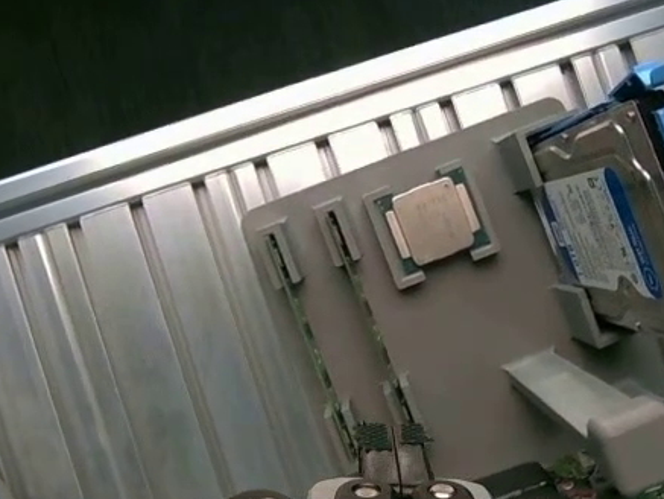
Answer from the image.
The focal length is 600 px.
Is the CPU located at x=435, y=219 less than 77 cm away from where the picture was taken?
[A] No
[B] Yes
B
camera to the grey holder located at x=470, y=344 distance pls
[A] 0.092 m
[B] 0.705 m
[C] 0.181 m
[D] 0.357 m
D
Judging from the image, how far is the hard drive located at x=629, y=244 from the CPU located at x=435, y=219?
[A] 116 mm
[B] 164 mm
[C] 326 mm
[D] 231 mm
A
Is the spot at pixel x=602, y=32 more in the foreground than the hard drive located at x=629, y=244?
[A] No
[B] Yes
A
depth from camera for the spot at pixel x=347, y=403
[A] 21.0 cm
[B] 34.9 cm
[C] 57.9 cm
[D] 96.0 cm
B
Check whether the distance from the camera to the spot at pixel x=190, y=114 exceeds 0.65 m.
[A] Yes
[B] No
A
